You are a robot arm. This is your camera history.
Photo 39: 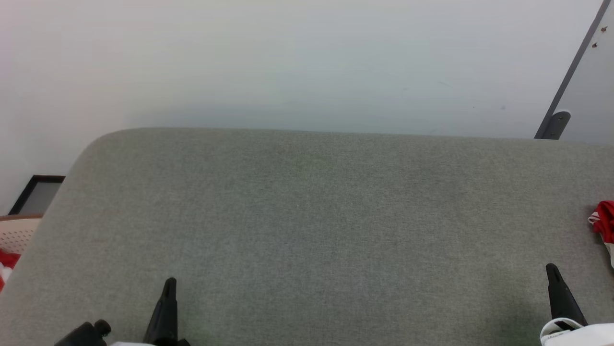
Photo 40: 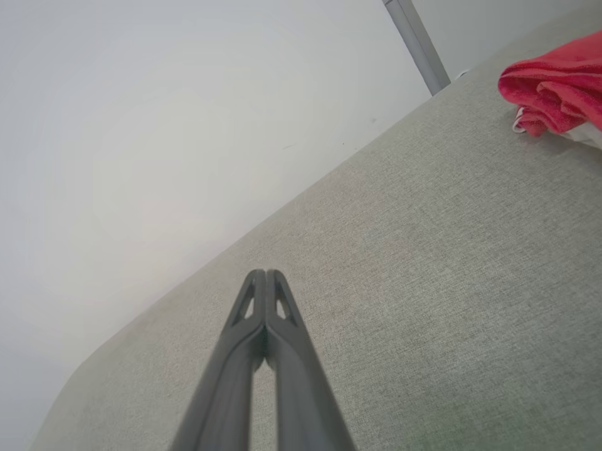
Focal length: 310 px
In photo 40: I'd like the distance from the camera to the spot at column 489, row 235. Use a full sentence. The distance between the lens and the spot at column 489, row 235 is 217 mm.
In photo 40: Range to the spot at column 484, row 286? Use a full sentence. Relative to the camera, the spot at column 484, row 286 sits at a depth of 198 mm.
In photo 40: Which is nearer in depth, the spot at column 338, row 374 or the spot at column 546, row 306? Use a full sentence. Between the spot at column 338, row 374 and the spot at column 546, row 306, the one closer to the camera is the spot at column 546, row 306.
